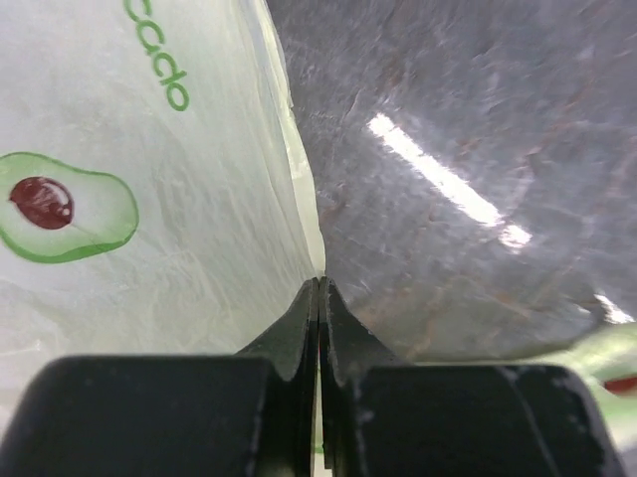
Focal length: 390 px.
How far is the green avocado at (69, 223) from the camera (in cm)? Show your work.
True size ≈ 3.9 cm
Edge pixels: (69, 166), (69, 260)
Size in pixels = 260 − 166 = 94 px
Depth = focal length × true size ÷ size in pixels = 390 × 3.9 ÷ 94 = 16.2 cm
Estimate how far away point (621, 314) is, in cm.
18.5
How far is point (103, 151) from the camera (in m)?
0.150
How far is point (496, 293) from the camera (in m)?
0.179
